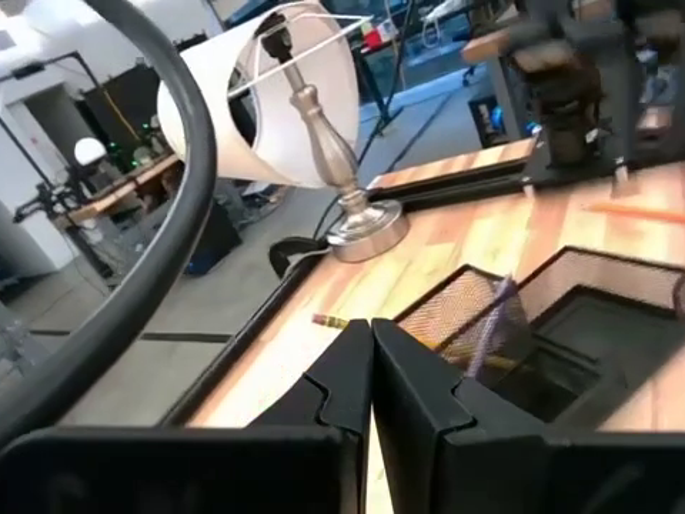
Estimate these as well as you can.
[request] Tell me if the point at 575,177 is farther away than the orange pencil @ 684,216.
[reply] Yes
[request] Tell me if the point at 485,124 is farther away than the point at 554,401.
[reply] Yes
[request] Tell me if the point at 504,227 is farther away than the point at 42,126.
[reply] No
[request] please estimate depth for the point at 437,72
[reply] ~14 feet
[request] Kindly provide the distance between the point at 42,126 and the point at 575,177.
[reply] ~14 feet
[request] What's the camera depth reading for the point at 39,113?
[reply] ~12 feet
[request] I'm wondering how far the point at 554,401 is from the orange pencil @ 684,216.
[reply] ~1 foot
